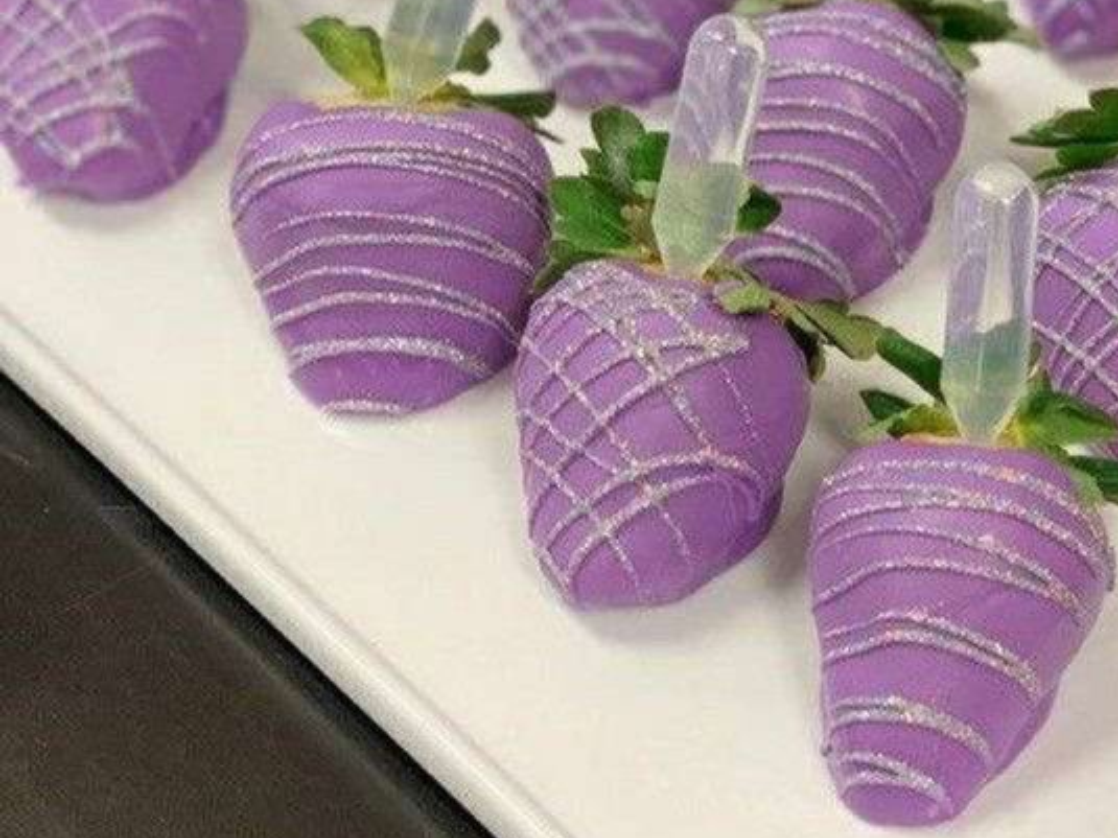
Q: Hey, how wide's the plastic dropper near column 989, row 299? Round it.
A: 0.01 metres
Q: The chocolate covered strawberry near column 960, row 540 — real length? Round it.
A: 0.08 metres
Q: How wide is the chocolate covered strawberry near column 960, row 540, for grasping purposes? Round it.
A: 0.04 metres
